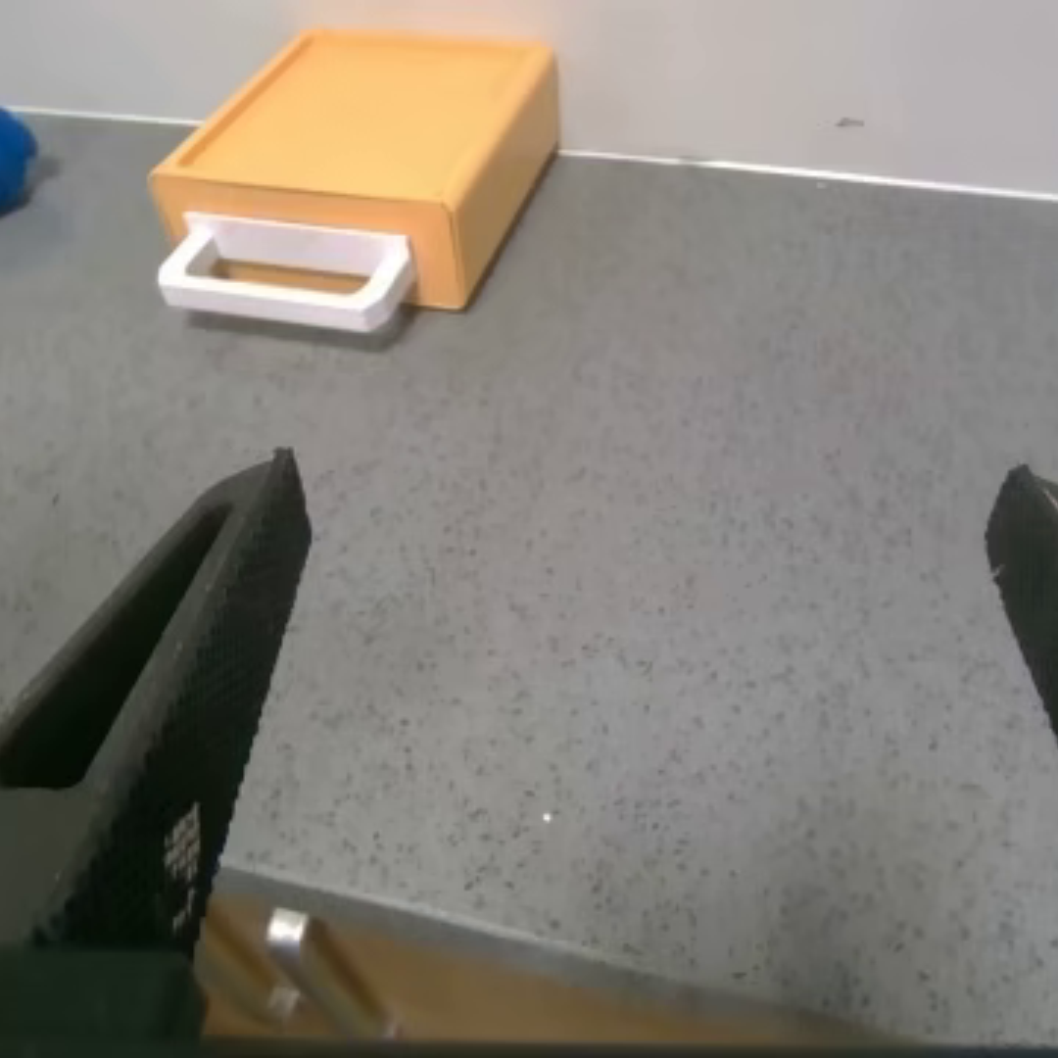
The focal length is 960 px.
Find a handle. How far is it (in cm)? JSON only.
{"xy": [351, 251], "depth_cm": 57.0}
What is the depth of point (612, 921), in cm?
34.8
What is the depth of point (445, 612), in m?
0.445
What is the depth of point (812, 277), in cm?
60.1
